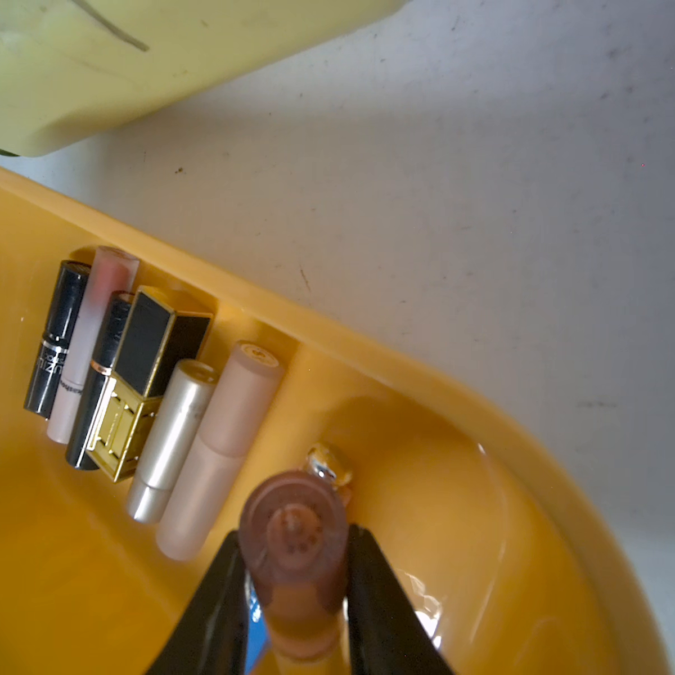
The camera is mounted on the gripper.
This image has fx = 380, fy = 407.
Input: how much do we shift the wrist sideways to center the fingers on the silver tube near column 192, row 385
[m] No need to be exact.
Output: Looks like 0.04 m left.
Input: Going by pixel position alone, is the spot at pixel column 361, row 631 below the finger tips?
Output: Yes.
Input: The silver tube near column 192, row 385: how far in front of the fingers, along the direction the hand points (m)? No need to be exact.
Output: About 0.06 m along the axis.
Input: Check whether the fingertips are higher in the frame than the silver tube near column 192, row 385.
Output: No.
